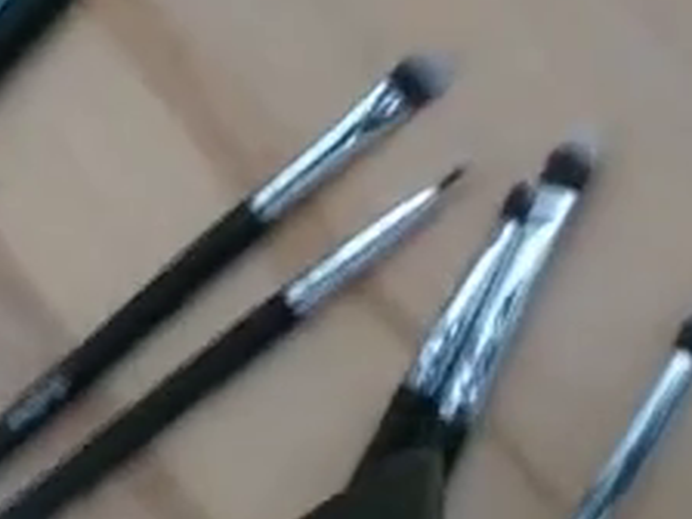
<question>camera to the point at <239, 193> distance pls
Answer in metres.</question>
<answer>0.179</answer>
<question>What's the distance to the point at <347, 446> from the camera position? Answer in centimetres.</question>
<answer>16.4</answer>
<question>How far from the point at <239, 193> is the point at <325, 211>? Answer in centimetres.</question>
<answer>1.6</answer>
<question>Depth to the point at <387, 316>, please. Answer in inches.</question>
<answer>6.5</answer>
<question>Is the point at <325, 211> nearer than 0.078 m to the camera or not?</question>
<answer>nope</answer>
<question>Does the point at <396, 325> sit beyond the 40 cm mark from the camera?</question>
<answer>nope</answer>
